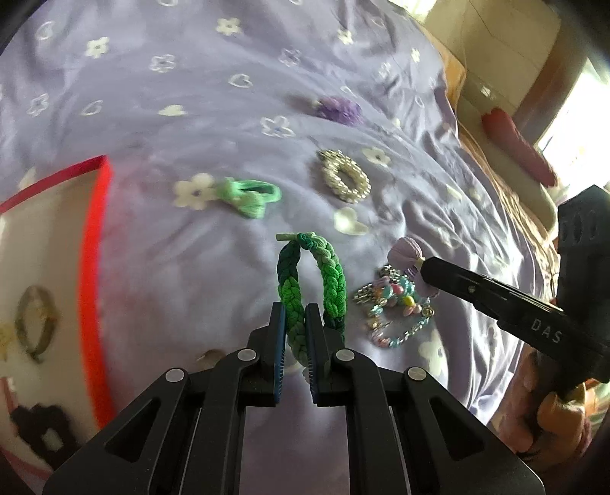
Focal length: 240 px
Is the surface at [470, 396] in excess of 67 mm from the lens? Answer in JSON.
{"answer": true}
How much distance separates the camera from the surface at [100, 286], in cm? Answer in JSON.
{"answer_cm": 13.4}
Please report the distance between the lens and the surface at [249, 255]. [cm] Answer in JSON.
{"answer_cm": 18.1}
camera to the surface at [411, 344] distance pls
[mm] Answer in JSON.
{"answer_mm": 167}
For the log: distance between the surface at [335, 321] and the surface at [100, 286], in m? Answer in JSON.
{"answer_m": 0.172}
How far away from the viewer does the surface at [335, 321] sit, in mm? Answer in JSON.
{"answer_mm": 121}
